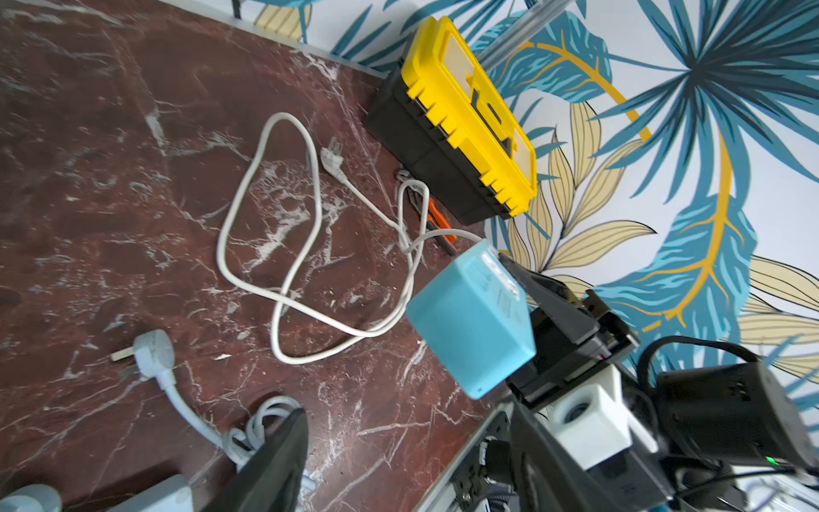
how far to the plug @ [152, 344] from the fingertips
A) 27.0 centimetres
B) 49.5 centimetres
A
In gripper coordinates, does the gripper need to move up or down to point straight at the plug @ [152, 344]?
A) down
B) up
A
